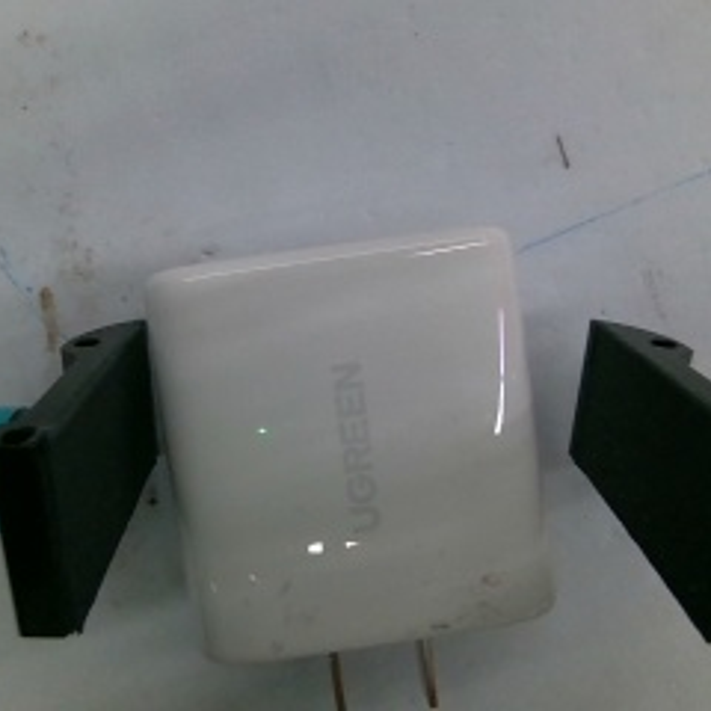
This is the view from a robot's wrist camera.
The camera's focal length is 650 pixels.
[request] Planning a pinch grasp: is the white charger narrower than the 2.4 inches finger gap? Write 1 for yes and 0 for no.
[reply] 1
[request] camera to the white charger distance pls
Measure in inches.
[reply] Roughly 3.4 inches from the viewpoint.
